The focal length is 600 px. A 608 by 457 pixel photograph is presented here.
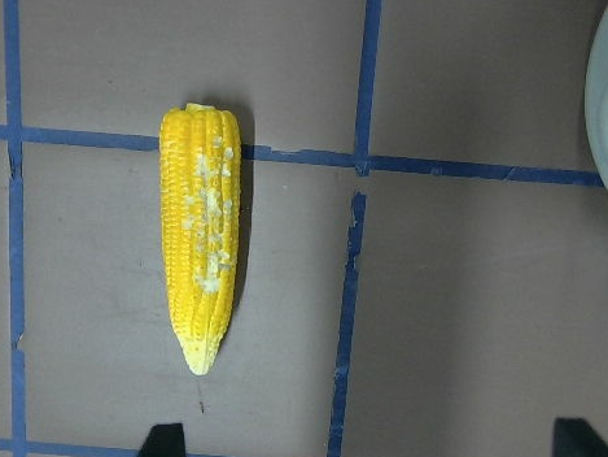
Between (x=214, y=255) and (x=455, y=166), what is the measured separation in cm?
17.4

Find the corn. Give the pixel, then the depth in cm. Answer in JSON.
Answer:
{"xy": [201, 238], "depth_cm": 38.0}

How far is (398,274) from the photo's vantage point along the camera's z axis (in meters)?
0.430

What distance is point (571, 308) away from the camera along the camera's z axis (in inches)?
17.01

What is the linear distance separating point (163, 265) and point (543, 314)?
27.7 centimetres

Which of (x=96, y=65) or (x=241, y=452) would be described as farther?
(x=241, y=452)

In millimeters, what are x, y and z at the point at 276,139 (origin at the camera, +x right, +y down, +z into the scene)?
(-19, -61, 412)

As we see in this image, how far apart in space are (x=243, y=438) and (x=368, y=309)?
139 mm

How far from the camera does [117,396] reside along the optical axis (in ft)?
1.497

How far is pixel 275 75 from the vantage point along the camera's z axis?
40.3 cm

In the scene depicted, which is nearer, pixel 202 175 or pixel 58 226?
pixel 202 175

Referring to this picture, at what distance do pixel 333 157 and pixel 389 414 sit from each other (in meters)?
0.198

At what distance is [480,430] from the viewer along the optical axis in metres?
0.454

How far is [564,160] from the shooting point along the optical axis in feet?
1.343

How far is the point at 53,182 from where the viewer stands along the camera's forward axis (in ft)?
1.386

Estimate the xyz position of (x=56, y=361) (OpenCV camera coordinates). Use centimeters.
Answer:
(-18.3, 9.8, 45.1)

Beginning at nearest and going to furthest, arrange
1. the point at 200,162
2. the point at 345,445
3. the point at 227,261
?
the point at 200,162, the point at 227,261, the point at 345,445

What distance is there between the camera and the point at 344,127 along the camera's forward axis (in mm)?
409
